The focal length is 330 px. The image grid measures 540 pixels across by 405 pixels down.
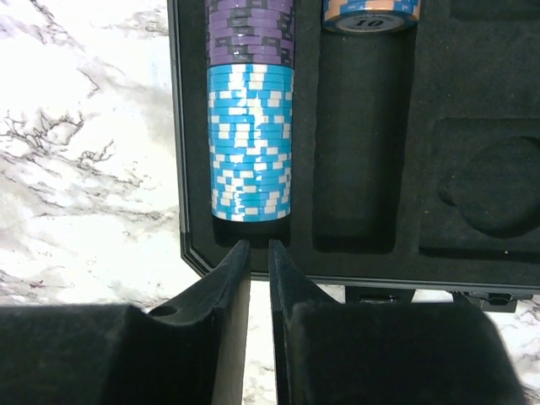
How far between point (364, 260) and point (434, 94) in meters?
0.084

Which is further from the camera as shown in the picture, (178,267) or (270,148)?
(178,267)

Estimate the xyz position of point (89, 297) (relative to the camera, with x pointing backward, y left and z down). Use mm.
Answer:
(-275, 154, 78)

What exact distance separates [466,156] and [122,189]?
0.219m

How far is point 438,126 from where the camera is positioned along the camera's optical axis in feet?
0.509

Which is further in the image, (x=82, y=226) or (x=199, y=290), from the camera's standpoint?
(x=82, y=226)

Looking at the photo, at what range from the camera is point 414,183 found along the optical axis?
155 mm

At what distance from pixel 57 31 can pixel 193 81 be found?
124 millimetres

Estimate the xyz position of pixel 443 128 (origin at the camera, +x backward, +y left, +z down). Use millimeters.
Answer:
(-157, -81, -36)

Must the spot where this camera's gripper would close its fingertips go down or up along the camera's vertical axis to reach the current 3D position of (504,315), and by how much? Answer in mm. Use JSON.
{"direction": "down", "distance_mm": 64}

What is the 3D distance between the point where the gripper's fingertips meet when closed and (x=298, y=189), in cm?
3.5

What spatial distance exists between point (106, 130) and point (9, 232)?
0.126 metres

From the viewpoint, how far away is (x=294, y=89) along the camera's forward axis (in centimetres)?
15.0

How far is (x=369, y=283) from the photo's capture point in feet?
0.560

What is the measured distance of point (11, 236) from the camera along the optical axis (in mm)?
262

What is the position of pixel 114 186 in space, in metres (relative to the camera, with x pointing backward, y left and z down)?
(-0.239, 0.115, -0.013)

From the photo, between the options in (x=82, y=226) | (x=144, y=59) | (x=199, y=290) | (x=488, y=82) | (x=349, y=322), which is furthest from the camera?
(x=82, y=226)

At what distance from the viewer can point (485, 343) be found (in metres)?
0.031

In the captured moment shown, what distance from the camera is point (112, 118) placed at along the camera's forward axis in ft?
0.730

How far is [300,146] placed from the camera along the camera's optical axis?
0.515 ft

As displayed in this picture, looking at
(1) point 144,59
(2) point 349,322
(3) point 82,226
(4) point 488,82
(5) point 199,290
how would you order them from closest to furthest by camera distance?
(2) point 349,322, (5) point 199,290, (4) point 488,82, (1) point 144,59, (3) point 82,226

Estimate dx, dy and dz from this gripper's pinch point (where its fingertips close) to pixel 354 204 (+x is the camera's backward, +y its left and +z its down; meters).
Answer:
(-0.030, -0.050, -0.020)

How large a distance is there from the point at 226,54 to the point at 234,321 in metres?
0.103

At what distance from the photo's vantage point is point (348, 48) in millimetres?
161

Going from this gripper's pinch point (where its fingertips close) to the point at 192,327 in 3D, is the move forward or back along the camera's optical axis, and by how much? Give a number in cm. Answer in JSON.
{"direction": "back", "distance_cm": 9.9}

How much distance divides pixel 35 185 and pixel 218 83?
191 mm
